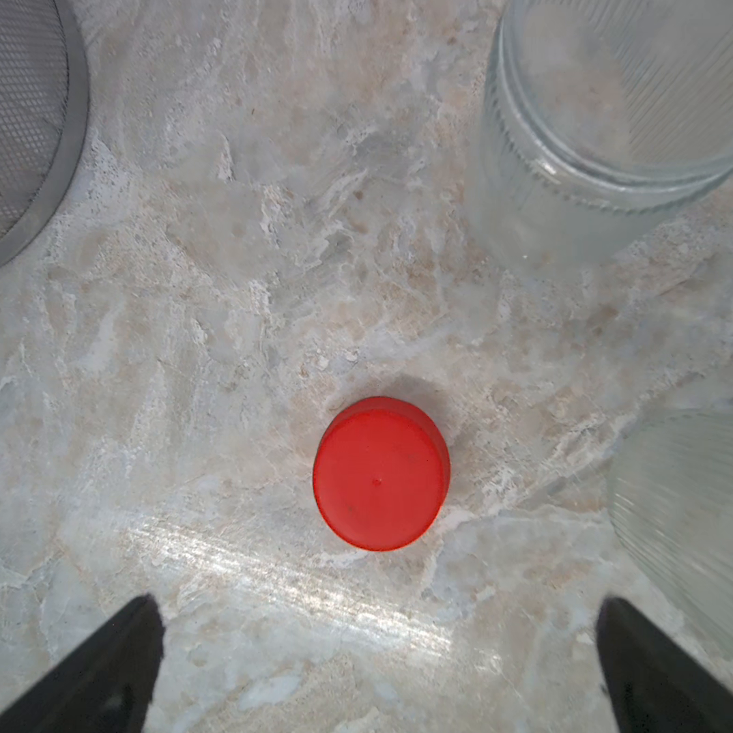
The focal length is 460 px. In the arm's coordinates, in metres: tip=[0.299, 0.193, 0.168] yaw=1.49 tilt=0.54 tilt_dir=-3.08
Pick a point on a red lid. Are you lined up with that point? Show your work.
Red lid: at (381, 474)
Spot straight below the gripper: (410, 494)
Offset right in the picture ≈ -0.014 m
Offset up in the picture ≈ 0.008 m
Picture right, in the arm's axes = (cos(yaw), sin(yaw)) = (cos(1.49), sin(1.49)) = (0.081, 0.997)
Picture up, in the arm's axes = (-sin(yaw), cos(yaw)) = (-0.997, 0.081)
Move = offset right × picture right + offset up × picture up = -0.014 × (0.081, 0.997) + 0.008 × (-0.997, 0.081) = (-0.009, -0.013) m
Goal = tip + move = (0.299, 0.193) + (-0.009, -0.013) = (0.290, 0.180) m
Length of the move = √((-0.009)² + (-0.013)²) = 0.016 m
Lined up (within 0.02 m)? 0.016 < 0.02, so yes
